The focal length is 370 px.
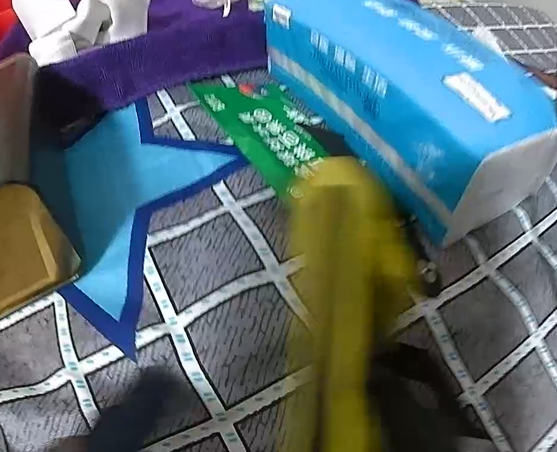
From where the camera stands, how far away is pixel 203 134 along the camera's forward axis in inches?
7.39

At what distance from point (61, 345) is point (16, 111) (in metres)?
0.10

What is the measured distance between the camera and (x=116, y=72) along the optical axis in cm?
18.9

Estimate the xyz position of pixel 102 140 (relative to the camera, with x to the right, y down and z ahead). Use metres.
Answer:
(-0.100, -0.052, 0.190)

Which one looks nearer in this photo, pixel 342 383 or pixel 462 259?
pixel 342 383

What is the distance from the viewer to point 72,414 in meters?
0.10

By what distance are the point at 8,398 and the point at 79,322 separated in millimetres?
45

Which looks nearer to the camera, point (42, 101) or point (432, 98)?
point (432, 98)

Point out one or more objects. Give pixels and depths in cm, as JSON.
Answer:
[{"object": "yellow pouch", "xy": [345, 342], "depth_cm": 9.8}, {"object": "bed", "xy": [217, 359], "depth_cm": 11.8}]

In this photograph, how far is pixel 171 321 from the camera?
0.414ft

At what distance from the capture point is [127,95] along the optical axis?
0.20 meters

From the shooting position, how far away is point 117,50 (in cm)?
18.1

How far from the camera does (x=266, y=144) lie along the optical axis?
17.0 centimetres

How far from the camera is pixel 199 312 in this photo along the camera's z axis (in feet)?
0.42

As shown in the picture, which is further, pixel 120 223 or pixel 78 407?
pixel 120 223

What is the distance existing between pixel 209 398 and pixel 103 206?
0.10 metres

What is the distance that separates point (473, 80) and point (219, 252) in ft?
0.42

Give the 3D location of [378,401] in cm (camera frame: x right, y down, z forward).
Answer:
(2.8, 4.7, 8.8)
